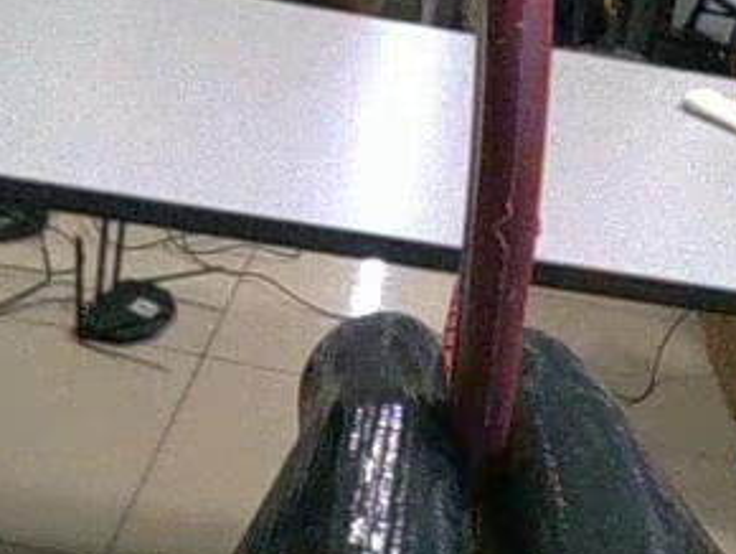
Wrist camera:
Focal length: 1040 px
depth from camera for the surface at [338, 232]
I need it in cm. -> 65.7 cm
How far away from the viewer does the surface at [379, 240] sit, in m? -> 0.661 m
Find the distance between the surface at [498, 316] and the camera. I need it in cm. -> 7.1 cm
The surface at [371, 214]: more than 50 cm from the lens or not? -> Yes
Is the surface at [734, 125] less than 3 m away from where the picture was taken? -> Yes
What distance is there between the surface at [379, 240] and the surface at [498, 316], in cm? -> 59.1 cm
